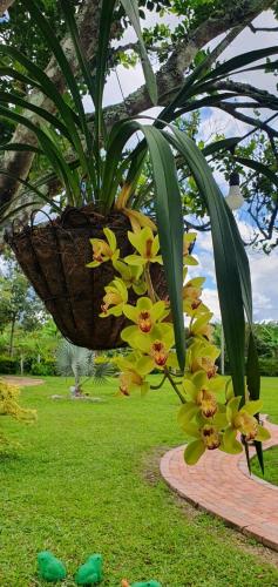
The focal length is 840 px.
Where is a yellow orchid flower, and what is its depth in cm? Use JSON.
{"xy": [243, 424], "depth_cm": 120.7}
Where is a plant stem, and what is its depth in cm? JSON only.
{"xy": [149, 284], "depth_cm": 144.5}
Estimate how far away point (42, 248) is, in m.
1.834
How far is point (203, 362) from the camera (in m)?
1.279
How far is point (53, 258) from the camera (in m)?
1.816
